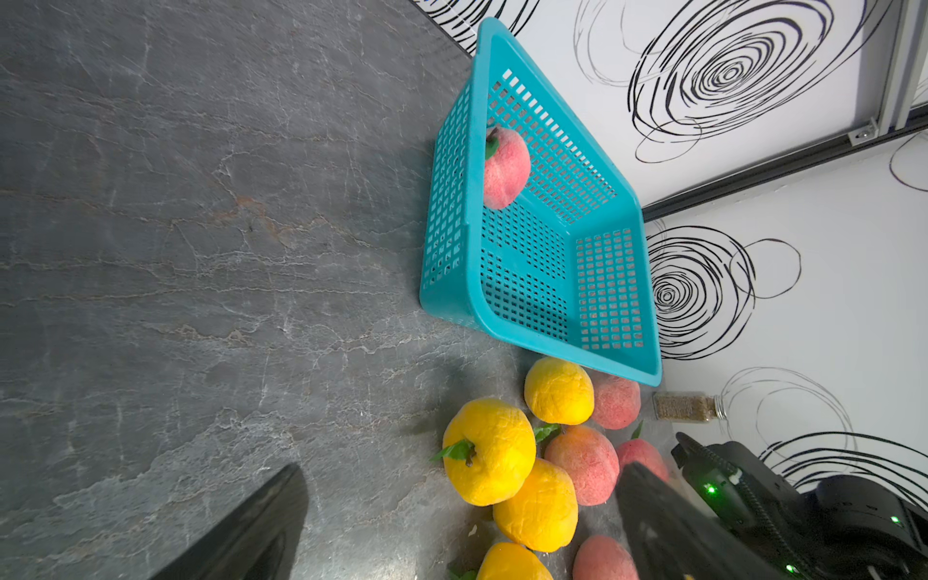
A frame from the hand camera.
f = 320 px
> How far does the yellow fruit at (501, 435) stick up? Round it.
~3in
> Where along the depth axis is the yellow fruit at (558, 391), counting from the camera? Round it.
~13in
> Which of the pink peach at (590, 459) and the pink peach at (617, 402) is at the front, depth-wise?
the pink peach at (590, 459)
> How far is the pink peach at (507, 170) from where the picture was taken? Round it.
~13in
